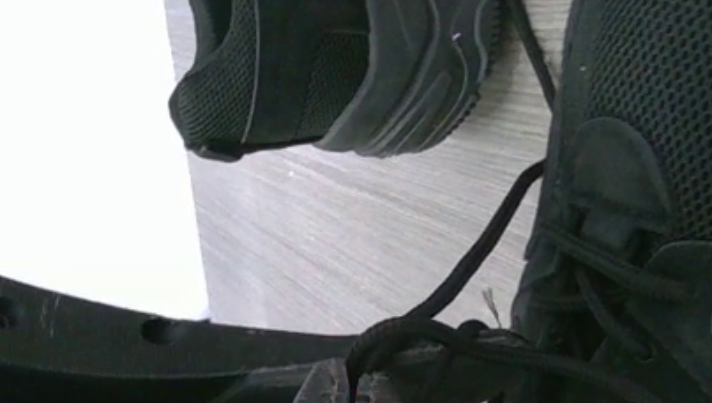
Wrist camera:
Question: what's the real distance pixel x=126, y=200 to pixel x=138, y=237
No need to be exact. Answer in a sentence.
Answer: The distance is about 4 cm.

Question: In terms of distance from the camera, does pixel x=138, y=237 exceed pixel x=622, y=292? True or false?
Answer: True.

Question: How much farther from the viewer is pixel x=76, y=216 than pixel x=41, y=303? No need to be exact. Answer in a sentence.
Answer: Pixel x=76, y=216 is 61 cm farther back.

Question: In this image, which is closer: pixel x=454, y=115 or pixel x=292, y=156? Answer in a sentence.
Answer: Pixel x=454, y=115 is closer.

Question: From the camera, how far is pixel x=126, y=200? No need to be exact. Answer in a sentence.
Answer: It's roughly 79 cm from the lens.

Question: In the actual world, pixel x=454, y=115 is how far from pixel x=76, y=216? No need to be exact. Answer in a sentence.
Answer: I'd say 58 cm.

